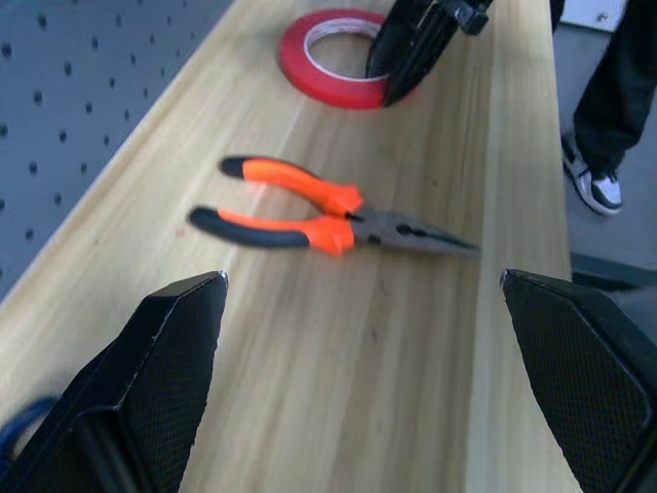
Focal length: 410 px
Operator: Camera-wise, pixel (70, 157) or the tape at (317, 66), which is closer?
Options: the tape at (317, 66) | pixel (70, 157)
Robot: pixel (70, 157)
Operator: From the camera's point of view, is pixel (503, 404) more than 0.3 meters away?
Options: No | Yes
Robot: No
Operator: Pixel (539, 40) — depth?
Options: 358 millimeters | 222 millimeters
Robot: 358 millimeters
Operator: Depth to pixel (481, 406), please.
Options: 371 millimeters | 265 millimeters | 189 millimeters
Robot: 189 millimeters
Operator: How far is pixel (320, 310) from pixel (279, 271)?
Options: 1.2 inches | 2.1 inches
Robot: 1.2 inches
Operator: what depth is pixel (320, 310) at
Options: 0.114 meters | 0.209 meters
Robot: 0.209 meters
